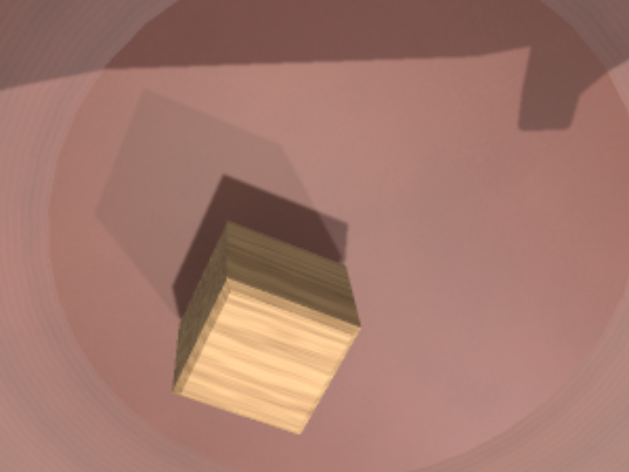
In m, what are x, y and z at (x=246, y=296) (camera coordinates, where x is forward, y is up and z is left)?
(0.162, -0.012, 0.013)

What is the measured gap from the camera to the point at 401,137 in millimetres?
181

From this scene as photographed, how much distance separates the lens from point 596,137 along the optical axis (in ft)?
0.608

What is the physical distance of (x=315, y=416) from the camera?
0.695 ft

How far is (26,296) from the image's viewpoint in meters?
0.188

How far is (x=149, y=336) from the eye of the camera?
198 mm

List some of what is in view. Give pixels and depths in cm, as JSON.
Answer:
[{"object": "cube", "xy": [265, 330], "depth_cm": 16.6}, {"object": "plate", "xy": [393, 101], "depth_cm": 17.8}]

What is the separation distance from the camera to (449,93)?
17.8 cm

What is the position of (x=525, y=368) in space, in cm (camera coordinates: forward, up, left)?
(21.1, -3.2, -5.1)

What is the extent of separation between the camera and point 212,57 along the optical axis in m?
0.170

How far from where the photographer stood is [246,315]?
16.4cm
